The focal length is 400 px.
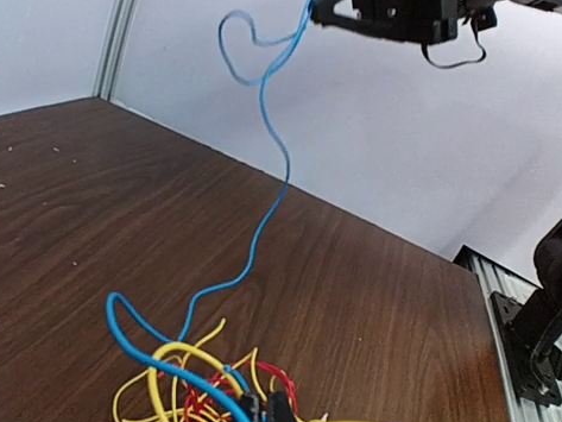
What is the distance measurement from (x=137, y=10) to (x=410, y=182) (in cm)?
55.8

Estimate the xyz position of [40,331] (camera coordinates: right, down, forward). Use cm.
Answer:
(-15.6, 8.0, 22.2)

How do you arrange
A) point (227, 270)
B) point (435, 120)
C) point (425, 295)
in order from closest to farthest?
point (227, 270)
point (425, 295)
point (435, 120)

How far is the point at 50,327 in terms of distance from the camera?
0.229 meters

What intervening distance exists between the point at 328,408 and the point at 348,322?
0.106 m

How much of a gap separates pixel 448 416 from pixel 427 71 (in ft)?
1.503

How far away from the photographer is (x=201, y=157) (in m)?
0.568

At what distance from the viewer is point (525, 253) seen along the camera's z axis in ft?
1.918

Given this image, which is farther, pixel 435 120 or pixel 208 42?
pixel 208 42

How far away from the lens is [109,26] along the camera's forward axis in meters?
0.625

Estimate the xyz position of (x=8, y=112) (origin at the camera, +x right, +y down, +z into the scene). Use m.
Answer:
(-0.413, -0.149, 0.498)

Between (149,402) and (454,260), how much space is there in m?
0.550

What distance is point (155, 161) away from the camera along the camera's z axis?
501 millimetres

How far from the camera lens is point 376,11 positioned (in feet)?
0.886

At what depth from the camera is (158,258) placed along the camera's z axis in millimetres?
337

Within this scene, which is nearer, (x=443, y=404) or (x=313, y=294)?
(x=443, y=404)

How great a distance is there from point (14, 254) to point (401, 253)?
452 mm

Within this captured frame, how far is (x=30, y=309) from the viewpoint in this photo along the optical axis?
23.3 centimetres

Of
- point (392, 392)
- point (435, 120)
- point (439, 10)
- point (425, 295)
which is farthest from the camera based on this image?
point (435, 120)

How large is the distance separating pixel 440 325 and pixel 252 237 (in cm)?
22.8

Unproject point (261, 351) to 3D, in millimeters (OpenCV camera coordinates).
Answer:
(-14, 105, 288)

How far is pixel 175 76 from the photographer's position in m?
0.650

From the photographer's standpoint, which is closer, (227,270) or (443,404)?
(443,404)
